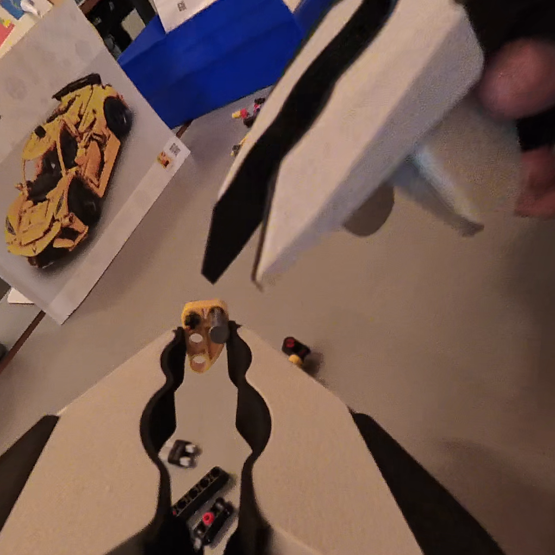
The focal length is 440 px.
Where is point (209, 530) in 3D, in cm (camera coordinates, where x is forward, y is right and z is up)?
(18.7, -3.3, -12.2)

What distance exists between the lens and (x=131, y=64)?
2.024ft

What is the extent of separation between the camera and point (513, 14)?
111 millimetres

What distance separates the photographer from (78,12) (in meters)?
0.49

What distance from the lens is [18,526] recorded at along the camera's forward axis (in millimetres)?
58

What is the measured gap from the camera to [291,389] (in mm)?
102

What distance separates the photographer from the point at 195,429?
0.25 meters

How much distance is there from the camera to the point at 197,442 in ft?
0.79

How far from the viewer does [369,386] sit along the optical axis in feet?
0.71

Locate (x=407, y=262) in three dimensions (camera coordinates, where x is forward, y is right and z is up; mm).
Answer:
(268, 70, 3)

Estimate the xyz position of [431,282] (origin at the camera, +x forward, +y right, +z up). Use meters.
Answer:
(0.250, 0.078, -0.007)

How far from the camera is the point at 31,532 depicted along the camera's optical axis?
0.188 ft
